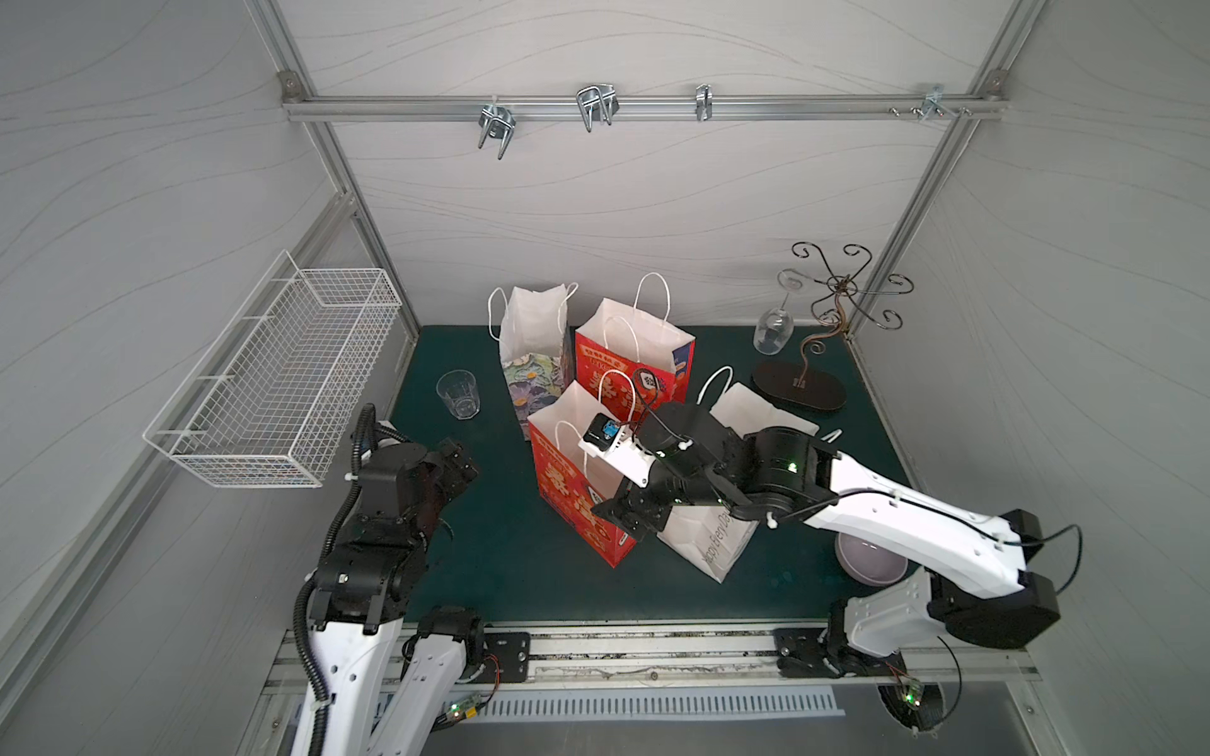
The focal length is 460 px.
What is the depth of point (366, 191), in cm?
96.2
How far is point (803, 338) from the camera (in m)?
0.994
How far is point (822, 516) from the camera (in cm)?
39.7
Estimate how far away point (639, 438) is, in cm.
45.8
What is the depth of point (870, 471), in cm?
43.1
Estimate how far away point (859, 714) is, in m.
0.705
